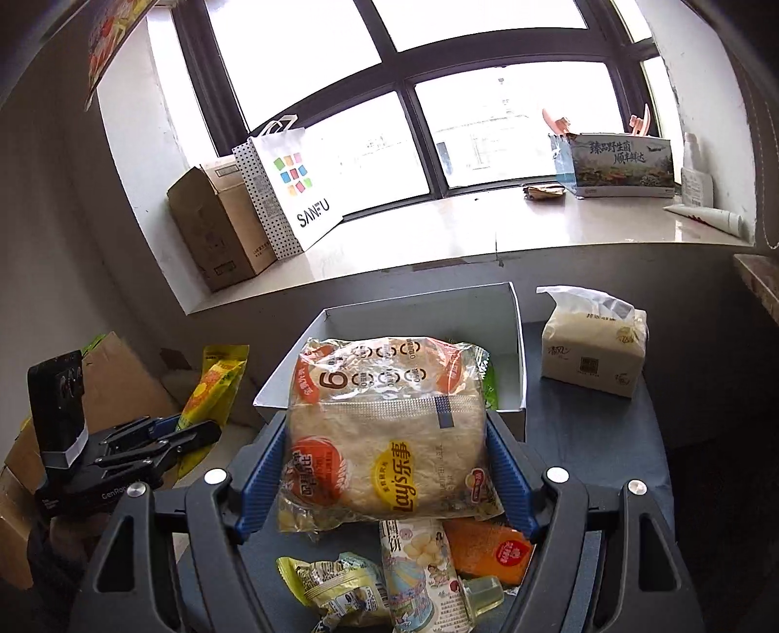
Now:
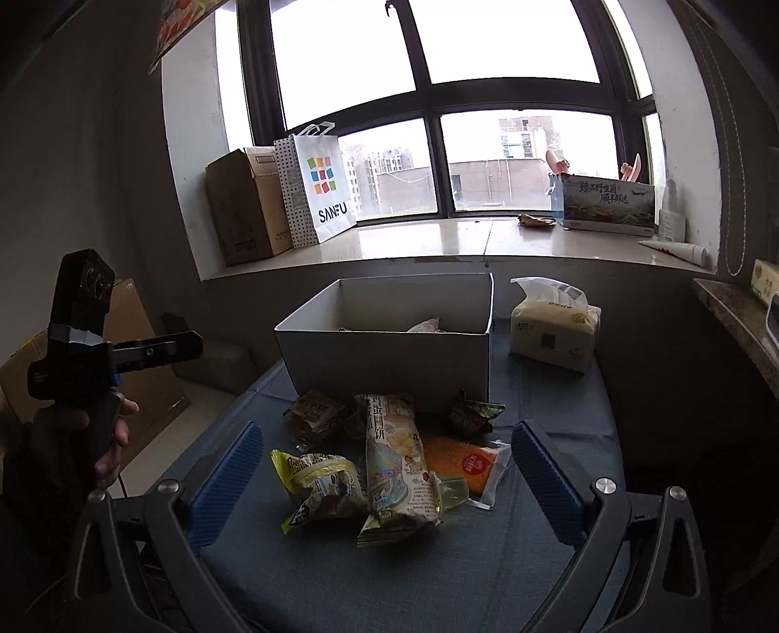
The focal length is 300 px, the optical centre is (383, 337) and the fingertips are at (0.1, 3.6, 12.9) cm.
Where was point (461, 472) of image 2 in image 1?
[496, 565]
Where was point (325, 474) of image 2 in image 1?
[339, 593]
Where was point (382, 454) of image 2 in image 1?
[400, 571]
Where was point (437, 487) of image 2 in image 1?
[467, 602]
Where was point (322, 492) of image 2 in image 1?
[338, 612]
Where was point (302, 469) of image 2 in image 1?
[313, 587]
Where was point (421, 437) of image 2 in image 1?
[446, 531]
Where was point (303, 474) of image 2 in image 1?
[315, 593]
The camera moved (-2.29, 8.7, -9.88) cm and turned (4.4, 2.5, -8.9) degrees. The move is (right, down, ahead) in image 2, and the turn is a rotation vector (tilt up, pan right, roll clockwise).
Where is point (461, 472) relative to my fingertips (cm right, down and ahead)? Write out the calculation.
In image 1: (496, 565)
Lens distortion: too large to triangulate
Depth by eye ≈ 27.9 cm
Right of the camera ≈ 8.0 cm
Down from the camera ≈ 13.9 cm
From the fingertips = (right, down, depth) − fingertips = (8.0, 13.9, 27.9) − (0.1, 3.6, 12.9) = (7.9, 10.3, 15.0) cm
Is that point where the fingertips would close? no
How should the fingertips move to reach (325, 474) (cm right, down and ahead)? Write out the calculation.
In image 1: (339, 593)
Lens distortion: too large to triangulate
Depth by eye ≈ 25.7 cm
Right of the camera ≈ -5.5 cm
Down from the camera ≈ 12.8 cm
From the fingertips = (right, down, depth) − fingertips = (-5.5, 12.8, 25.7) − (0.1, 3.6, 12.9) = (-5.6, 9.2, 12.8) cm
Is that point where the fingertips would close? no
